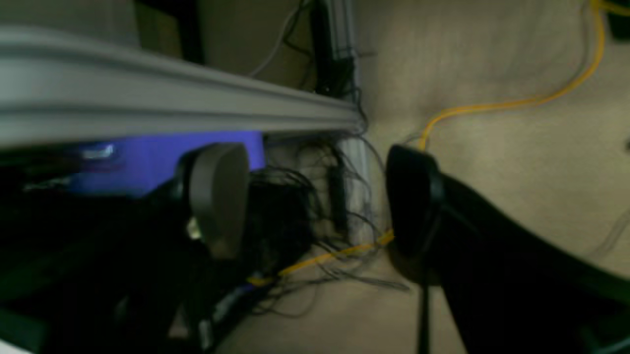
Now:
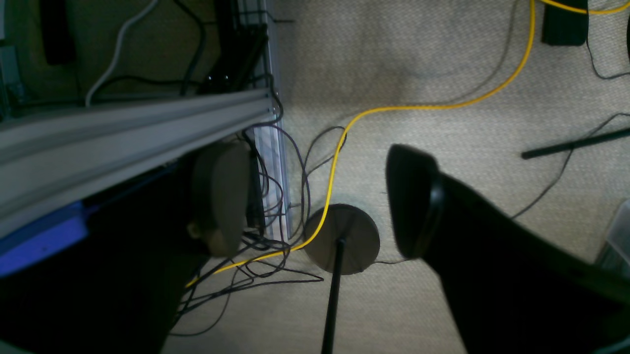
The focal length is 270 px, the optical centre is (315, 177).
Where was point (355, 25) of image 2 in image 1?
[430, 46]
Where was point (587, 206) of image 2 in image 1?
out of view
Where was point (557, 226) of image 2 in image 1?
out of view
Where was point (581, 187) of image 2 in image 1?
out of view
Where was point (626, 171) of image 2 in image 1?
out of view
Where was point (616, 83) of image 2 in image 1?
out of view
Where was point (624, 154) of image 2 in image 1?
out of view
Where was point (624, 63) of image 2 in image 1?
out of view
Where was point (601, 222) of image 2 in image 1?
out of view
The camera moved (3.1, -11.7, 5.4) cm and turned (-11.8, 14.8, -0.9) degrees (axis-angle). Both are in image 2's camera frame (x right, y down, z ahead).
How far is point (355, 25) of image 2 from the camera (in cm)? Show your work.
Match in image 1: (430, 46)
Lens distortion: small
Corrected for the turn = (430, 46) rotated by (11.8, -14.8, 0.9) degrees = (366, -16)
Shift in y = -16 - 25 = -41 px
Pixels from centre = -16 - 177 = -193 px
Depth = (focal length * move down - pixels from centre * move ahead) / shift = (270 * (-11.7) - (-193) * 5.4) / (-41) = (-3159 - (-1042.2)) / (-41) = -2116.8 / (-41) = 51.6 cm
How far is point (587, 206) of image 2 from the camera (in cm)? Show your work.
Match in image 1: out of view, so can't triangulate
Estimated depth ≈ 59.5 cm
